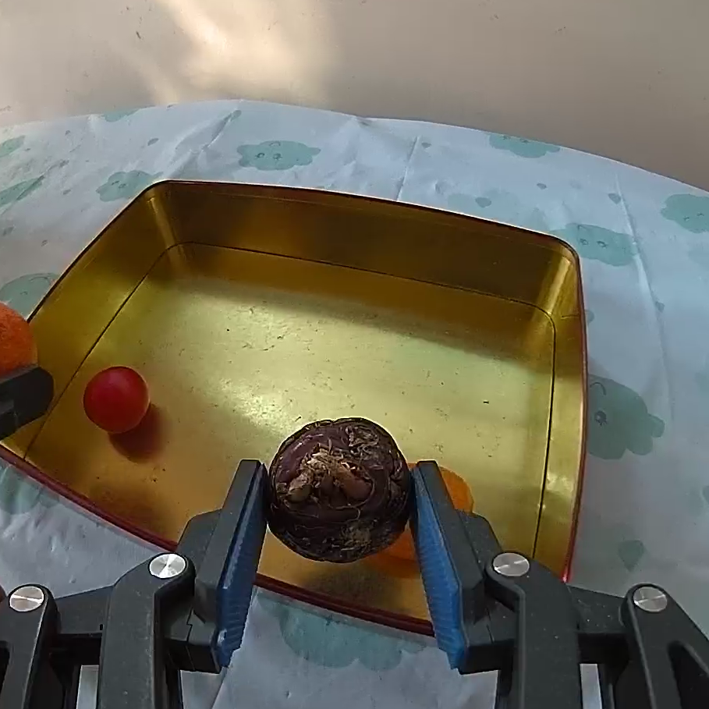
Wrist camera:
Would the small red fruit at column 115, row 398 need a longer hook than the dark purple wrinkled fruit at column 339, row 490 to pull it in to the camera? Yes.
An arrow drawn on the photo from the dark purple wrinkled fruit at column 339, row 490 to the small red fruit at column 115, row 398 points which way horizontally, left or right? Left.
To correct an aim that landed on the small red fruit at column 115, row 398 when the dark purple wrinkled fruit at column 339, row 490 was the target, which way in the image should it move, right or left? Right.
